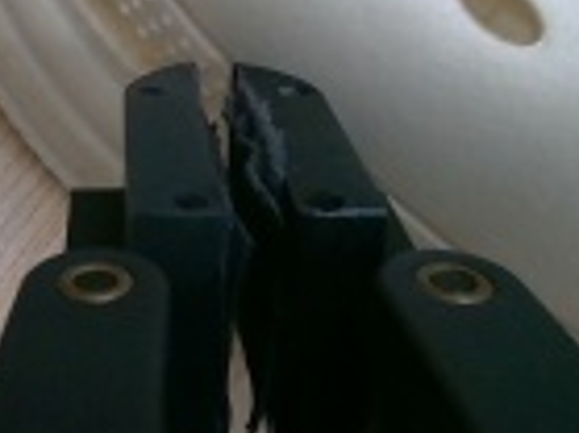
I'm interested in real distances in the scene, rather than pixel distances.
The spot at pixel (110, 260) and the spot at pixel (406, 426) sit about 1.0 inches from each other.
The spot at pixel (522, 364) and the spot at pixel (406, 106) sit about 1.5 inches from each other.
The spot at pixel (514, 172) and the spot at pixel (414, 118) sit about 0.4 inches from each other.
Seen from the camera, of the spot at pixel (522, 364) and the spot at pixel (406, 106) the further one is the spot at pixel (406, 106).
The photo places the spot at pixel (110, 260) at a depth of 2.8 inches.
The camera depth at the spot at pixel (514, 172) is 3.9 inches.
